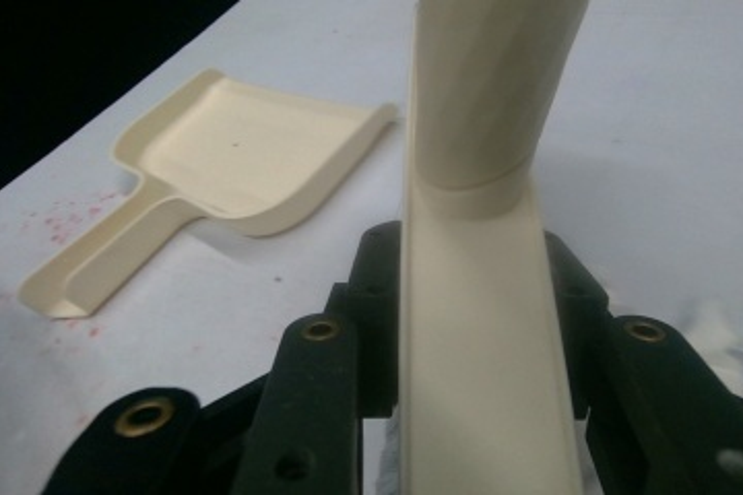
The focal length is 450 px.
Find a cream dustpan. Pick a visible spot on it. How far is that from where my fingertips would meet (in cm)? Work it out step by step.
Where the fingertips would meet: pixel (455, 281), depth ≈ 11.2 cm
Cream dustpan: pixel (240, 153), depth ≈ 26.9 cm
Forward = object depth − fingertip depth = 26.9 − 11.2 = 15.7 cm
Right of the fingertips ≈ -11.6 cm
Down from the fingertips ≈ -6.6 cm
Straight-line distance = √(forward² + right² + down²) = √(15.7² + (-11.6)² + (-6.6)²) = 20.6 cm
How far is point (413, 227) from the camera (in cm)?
9.1
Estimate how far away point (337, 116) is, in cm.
26.4
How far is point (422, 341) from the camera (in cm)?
7.7
